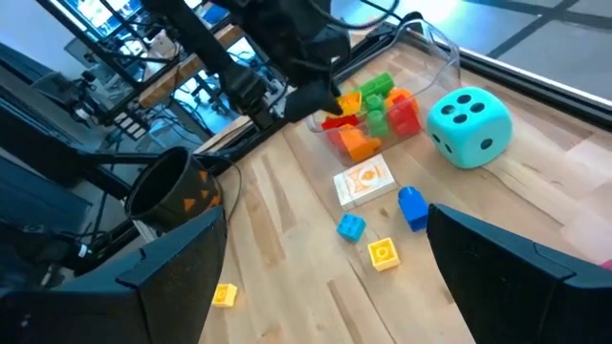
- To approach the blue block @ (413, 204), should a gripper at the image's centre head left or right in the picture?
- right
- Scanning the photo from top to bottom, which of the blue block @ (413, 204) or the light-blue block @ (469, 118) would you reach first?
- the light-blue block
